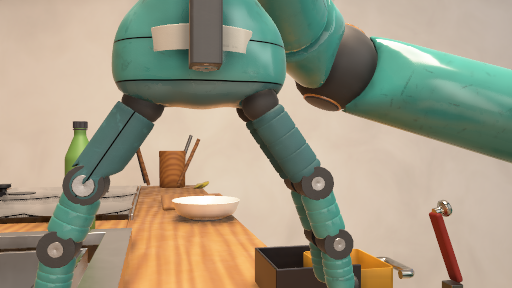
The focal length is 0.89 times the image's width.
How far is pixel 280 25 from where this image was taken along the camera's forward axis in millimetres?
372

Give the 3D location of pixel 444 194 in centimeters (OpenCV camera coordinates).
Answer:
(118.3, 31.7, 288.0)

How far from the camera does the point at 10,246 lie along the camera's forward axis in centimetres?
86.8

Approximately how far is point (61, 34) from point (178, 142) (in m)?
0.822

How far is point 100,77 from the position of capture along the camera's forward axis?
242.6cm

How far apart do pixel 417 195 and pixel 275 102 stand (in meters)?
2.808

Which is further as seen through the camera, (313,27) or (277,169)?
(313,27)

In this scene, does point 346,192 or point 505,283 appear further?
point 505,283

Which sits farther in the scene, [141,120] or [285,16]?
[285,16]

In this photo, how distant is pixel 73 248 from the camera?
0.740 feet

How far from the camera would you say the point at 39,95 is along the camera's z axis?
7.745ft

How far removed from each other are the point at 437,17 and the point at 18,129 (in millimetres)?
2509

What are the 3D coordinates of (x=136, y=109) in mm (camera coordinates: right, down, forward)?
(-60, -17, 229)

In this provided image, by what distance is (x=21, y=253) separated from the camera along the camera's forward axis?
0.846 m

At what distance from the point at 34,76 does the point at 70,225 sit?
240.5 cm

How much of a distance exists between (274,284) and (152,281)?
8.14 inches

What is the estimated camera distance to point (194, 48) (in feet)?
0.651

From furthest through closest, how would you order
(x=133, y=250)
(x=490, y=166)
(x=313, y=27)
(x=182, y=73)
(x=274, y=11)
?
(x=490, y=166) → (x=133, y=250) → (x=313, y=27) → (x=274, y=11) → (x=182, y=73)

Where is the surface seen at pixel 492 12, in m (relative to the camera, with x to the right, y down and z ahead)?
(1.523, -0.847, 2.955)

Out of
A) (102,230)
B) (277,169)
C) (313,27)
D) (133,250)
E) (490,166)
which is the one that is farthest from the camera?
(490,166)

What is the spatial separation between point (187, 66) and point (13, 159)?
2438mm

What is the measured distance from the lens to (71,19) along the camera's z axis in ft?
7.855

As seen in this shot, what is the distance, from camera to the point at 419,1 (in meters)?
2.840
